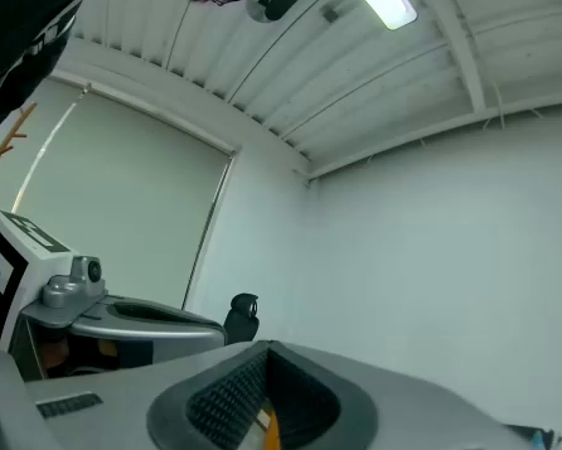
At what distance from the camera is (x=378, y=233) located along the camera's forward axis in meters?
1.60

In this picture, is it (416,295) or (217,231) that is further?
(217,231)

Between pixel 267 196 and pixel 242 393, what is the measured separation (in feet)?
6.81

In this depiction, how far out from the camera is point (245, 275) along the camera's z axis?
5.774ft

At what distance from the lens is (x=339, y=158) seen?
2.11 meters

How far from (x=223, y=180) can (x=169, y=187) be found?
547 mm

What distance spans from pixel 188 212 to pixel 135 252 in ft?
1.99

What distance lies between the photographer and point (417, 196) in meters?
1.44

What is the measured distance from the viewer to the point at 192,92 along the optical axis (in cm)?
175.7

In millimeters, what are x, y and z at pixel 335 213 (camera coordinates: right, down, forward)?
(609, -132, 2097)

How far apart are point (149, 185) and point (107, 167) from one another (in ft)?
1.43

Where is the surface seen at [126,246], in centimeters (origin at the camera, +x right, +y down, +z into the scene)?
(-131.6, 14.7, 133.3)

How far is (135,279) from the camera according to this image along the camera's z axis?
1320 millimetres

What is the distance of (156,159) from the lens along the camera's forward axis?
5.275 feet

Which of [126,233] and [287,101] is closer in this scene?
[126,233]

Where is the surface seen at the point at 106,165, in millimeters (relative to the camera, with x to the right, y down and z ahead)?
(-1548, -591, 1322)

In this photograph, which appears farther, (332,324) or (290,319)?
(290,319)

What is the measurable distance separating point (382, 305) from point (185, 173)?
2.12 meters

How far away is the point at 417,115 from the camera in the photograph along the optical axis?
1.46 meters

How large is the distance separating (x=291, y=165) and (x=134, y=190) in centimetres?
177.9

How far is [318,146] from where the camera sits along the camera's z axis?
7.524 ft

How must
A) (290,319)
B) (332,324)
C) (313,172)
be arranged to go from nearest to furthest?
(332,324) < (290,319) < (313,172)

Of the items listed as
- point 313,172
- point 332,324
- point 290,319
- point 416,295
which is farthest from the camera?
point 313,172
